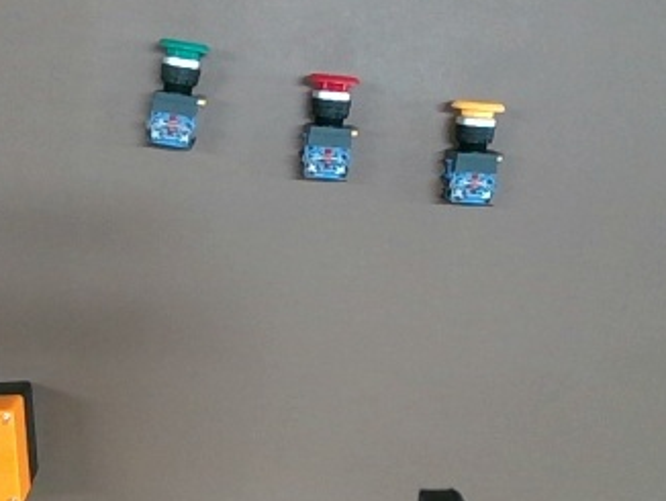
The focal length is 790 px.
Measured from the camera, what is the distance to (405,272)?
0.644 metres

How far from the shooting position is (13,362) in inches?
23.96

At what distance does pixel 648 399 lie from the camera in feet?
2.284

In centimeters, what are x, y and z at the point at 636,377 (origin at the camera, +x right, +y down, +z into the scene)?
(24.8, 10.4, 69.1)

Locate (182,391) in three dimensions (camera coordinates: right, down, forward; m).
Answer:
(-0.122, 0.114, 0.635)

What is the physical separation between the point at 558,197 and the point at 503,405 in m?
0.177

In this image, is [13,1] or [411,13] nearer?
[13,1]

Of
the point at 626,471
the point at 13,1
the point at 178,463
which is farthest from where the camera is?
the point at 626,471

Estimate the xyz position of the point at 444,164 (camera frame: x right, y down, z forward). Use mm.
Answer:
(85, -68, 632)

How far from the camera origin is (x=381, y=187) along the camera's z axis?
0.628 m

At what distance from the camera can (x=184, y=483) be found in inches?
25.59

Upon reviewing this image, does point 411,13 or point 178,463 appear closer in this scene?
point 411,13

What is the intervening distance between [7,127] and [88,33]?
95 millimetres

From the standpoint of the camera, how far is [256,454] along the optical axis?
0.654m

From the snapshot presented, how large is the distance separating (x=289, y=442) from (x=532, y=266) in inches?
9.57

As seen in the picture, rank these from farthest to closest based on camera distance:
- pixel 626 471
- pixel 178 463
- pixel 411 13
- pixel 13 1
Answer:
pixel 626 471, pixel 178 463, pixel 411 13, pixel 13 1

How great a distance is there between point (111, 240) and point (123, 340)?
0.267 feet

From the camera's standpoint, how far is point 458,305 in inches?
25.81

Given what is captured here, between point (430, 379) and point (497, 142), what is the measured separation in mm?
198

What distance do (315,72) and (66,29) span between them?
7.51 inches

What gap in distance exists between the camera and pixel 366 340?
649mm

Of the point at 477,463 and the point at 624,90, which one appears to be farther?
the point at 477,463

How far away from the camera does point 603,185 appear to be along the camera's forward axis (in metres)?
0.655
